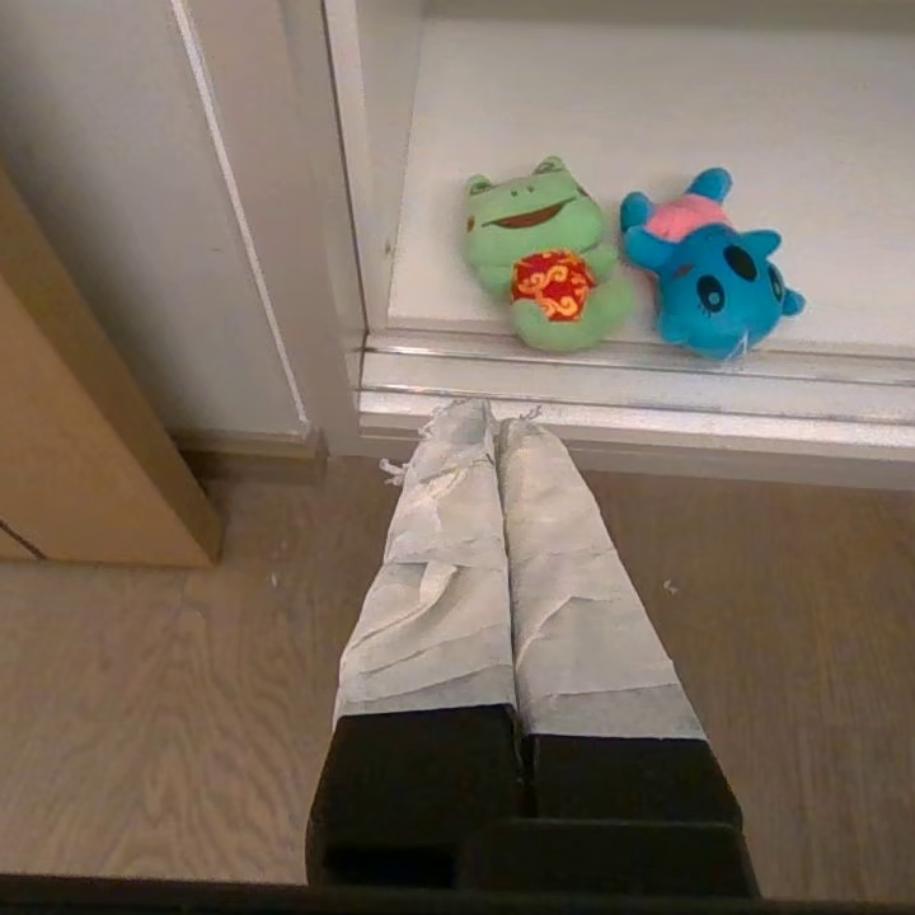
- Find the true width of the frog near (540, 256). (in centimeters)
- around 11.8 cm
- What's the real length of the frog near (540, 256), longest dimension (centimeters)?
- around 16.8 cm
